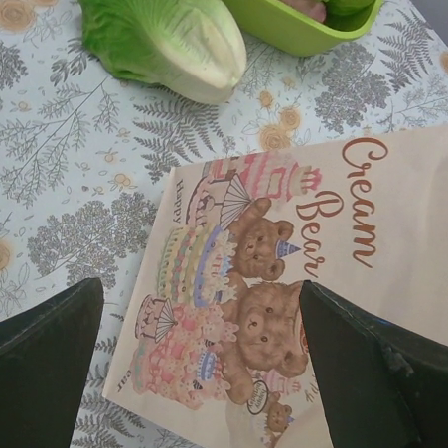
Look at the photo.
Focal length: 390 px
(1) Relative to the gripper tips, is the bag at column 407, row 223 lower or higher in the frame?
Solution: higher
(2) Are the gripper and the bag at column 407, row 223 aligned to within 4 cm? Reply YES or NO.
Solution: NO
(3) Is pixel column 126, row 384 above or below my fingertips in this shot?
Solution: below
